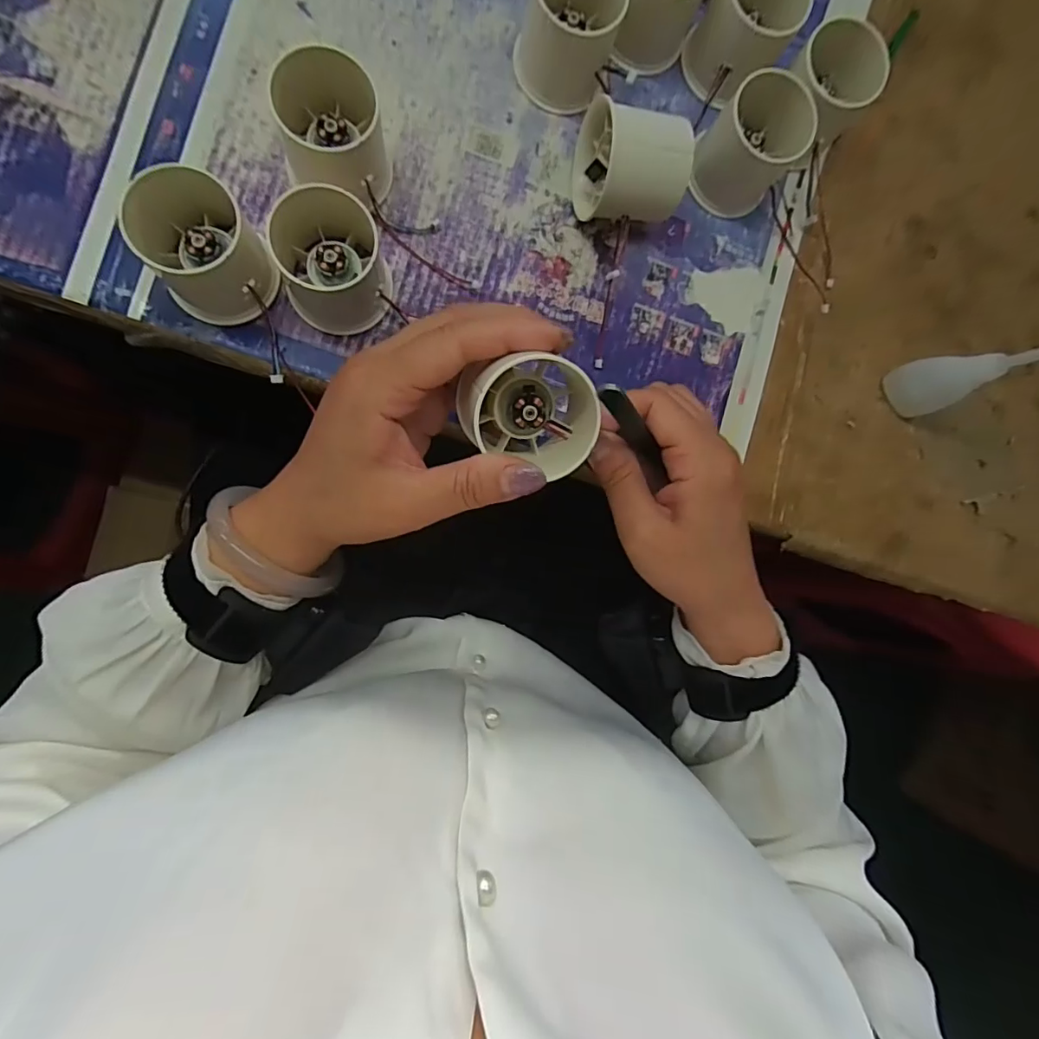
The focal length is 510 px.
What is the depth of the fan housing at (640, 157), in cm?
28.6
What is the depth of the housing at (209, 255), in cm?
25.6
